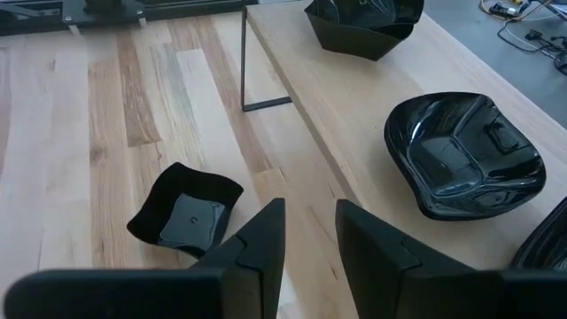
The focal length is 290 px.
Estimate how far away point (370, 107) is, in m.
0.221
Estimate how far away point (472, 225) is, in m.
0.169
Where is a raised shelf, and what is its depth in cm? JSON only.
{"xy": [354, 98], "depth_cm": 22.6}
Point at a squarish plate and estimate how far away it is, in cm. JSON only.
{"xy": [186, 212], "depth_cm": 31.2}
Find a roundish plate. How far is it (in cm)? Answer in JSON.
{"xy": [460, 155], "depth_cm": 17.5}
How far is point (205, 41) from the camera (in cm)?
50.1
